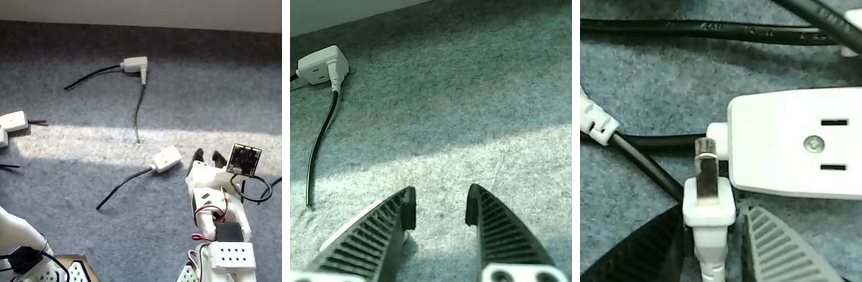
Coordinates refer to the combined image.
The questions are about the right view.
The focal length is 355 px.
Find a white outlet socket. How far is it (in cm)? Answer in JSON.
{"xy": [822, 139], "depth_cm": 9.8}
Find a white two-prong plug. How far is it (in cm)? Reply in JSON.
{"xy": [710, 204], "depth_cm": 10.9}
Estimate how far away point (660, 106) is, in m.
0.125
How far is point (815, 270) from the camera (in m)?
0.093
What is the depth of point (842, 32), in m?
0.092
